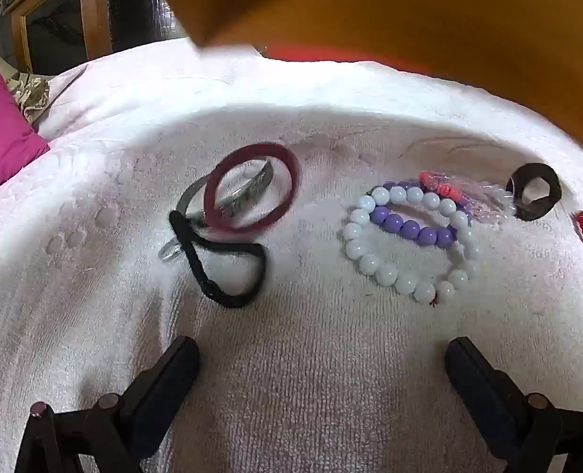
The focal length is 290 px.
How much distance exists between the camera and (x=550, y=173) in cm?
13.2

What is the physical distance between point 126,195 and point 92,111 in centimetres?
34.9

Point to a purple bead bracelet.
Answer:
(416, 227)

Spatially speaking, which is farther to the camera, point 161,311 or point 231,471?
point 161,311

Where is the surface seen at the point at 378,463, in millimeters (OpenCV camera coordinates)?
(28, 76, 72)

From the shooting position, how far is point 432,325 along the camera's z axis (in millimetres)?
107

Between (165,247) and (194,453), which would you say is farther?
(165,247)

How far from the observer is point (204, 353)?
0.106m

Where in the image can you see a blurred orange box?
[416,3]

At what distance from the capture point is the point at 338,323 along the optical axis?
112 mm

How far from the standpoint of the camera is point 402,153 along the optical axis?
0.204 m

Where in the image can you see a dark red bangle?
[251, 187]

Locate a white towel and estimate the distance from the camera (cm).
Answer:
(322, 405), 8.9 cm

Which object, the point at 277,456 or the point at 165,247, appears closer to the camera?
the point at 277,456

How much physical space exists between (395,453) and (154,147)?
0.276 metres

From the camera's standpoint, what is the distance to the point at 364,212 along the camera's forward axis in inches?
6.11

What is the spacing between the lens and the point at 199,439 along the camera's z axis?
8.1 cm

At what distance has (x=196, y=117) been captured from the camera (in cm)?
27.8

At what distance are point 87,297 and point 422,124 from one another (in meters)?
0.305

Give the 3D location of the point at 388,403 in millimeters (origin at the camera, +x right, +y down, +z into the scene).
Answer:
(34, 60, 87)

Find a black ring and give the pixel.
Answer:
(534, 192)

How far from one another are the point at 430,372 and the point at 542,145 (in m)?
0.377
